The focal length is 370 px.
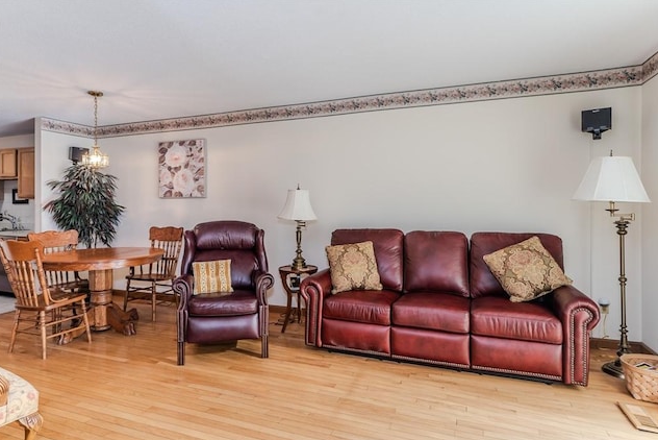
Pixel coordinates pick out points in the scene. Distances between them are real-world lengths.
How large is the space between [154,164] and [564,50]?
192 inches

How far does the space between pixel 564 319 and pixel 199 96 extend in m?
3.96

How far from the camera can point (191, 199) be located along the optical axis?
5.01m

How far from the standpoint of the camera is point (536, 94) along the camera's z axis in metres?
3.56

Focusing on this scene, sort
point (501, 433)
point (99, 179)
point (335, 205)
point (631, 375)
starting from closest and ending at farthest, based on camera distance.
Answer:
point (501, 433), point (631, 375), point (335, 205), point (99, 179)

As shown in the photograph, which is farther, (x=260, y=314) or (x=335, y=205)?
(x=335, y=205)

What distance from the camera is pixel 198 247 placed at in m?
3.66

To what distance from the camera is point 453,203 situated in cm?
384

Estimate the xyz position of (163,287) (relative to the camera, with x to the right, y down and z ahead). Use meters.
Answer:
(-2.28, 0.93, 5.17)

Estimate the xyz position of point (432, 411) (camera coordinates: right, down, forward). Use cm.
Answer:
(64, 119, 233)

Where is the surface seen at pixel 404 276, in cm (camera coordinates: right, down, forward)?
(71, 53, 352)

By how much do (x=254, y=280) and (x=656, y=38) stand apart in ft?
12.2

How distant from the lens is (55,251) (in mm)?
4124

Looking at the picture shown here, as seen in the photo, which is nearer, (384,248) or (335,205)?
(384,248)

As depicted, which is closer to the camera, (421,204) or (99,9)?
(99,9)

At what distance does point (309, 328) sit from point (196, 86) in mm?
2608

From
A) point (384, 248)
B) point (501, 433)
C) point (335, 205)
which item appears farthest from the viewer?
point (335, 205)

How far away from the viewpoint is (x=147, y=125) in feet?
17.0

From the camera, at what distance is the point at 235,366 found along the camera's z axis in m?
2.99

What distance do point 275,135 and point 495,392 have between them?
11.4ft

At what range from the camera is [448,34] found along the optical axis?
268 cm

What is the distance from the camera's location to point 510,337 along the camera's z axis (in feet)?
8.90

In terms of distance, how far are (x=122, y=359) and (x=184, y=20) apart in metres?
2.68
